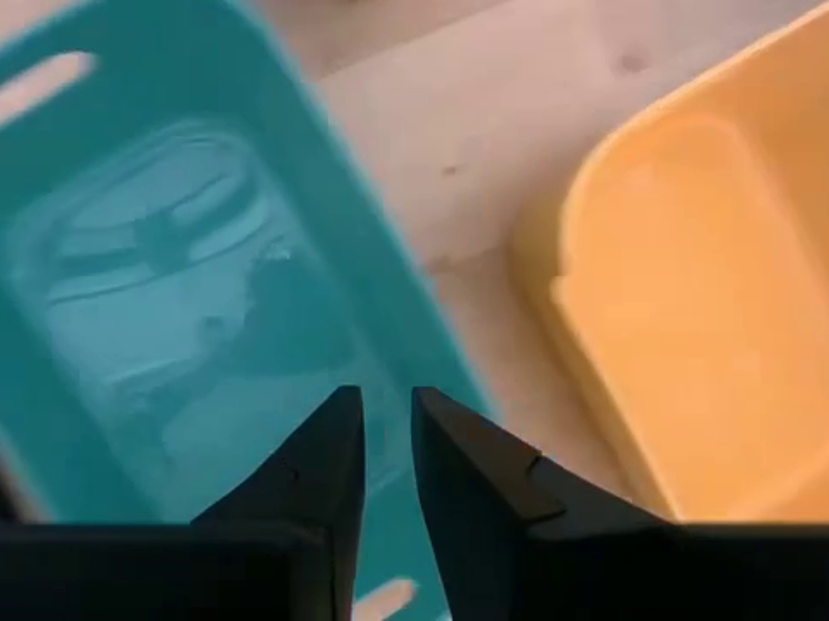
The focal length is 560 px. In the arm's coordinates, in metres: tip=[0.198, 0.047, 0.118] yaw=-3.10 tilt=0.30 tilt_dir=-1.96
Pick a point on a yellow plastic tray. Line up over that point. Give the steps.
Yellow plastic tray: pixel (698, 266)
Spot straight below the gripper: (321, 339)
Error right in the image ≈ 0.169 m
Error up in the image ≈ 0.030 m
Image right, in the arm's axes = (cos(yaw), sin(yaw)) = (cos(-3.10), sin(-3.10)) = (-0.999, -0.042)
Image up, in the arm's axes = (-sin(yaw), cos(yaw)) = (0.042, -0.999)
Move = error right * image right + error up * image up = 0.169 * (-0.999, -0.042) + 0.030 * (0.042, -0.999) = (-0.168, -0.037) m
Target = tip + move = (0.198, 0.047) + (-0.168, -0.037) = (0.030, 0.010) m
Length of the move = sqrt((-0.168)^2 + (-0.037)^2) = 0.172 m
Lined up before moving (within 0.02 m)? 0.172 >= 0.02, so no
